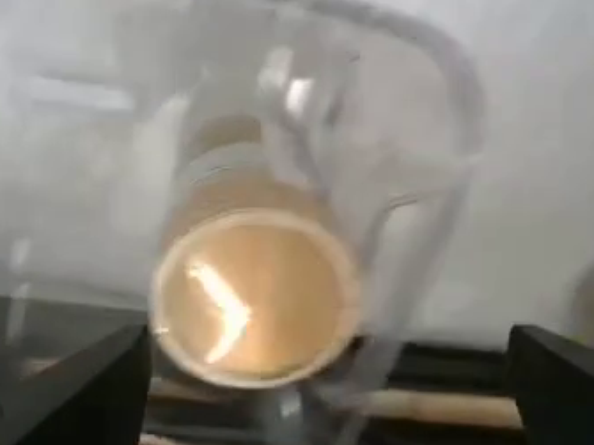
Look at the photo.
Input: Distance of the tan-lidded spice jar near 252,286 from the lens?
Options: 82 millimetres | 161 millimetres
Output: 161 millimetres
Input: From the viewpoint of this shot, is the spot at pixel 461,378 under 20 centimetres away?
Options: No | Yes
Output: No
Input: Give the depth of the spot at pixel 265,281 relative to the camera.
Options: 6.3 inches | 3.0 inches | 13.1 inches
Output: 6.3 inches
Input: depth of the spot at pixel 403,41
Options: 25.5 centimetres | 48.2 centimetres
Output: 25.5 centimetres
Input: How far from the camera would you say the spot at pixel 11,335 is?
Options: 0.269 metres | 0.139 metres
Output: 0.269 metres
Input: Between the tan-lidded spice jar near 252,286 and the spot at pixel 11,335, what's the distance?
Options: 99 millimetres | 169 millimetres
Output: 169 millimetres
